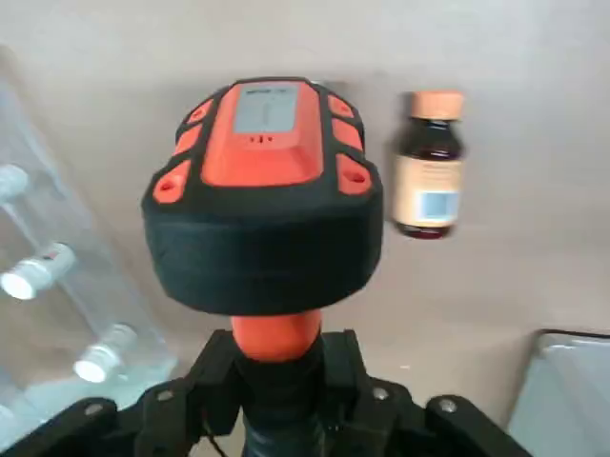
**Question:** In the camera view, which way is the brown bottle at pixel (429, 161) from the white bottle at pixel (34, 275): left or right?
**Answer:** Right

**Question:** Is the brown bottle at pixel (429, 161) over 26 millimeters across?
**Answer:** Yes

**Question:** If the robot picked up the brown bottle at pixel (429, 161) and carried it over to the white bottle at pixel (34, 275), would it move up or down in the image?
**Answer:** Down

